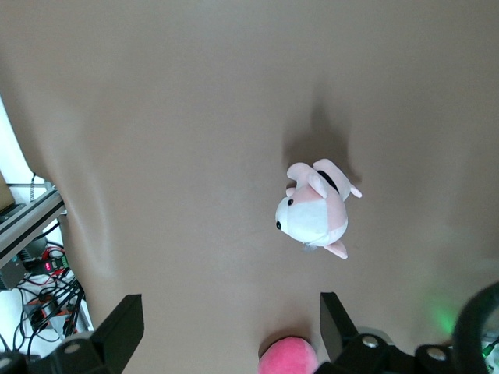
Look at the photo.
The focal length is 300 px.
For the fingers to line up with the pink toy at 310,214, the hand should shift 10cm to the right.
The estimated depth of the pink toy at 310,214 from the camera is 46cm.
